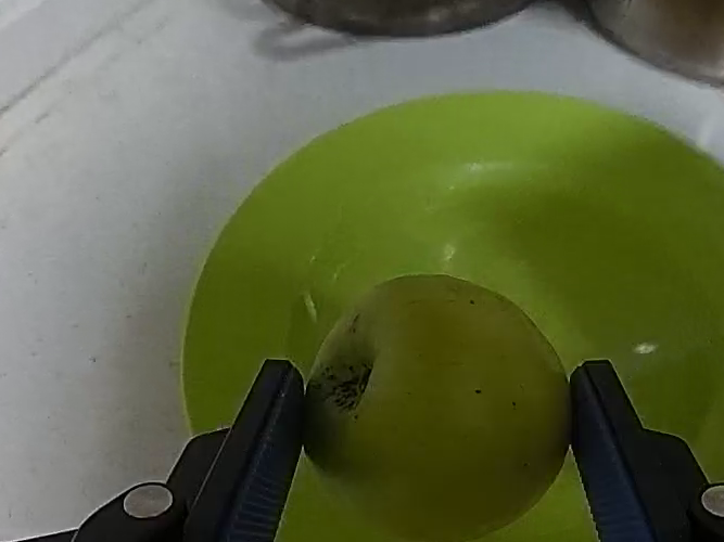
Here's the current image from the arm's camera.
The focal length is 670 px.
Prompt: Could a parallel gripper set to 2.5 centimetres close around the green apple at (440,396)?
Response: no

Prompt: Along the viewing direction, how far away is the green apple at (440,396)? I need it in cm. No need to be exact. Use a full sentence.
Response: The depth of the green apple at (440,396) is 10 centimetres.

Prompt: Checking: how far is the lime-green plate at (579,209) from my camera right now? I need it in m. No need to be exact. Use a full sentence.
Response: The lime-green plate at (579,209) sits 0.26 metres from the camera.

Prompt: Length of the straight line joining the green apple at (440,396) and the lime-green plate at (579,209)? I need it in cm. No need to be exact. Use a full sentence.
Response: The green apple at (440,396) and the lime-green plate at (579,209) sit about 18 centimetres from each other.

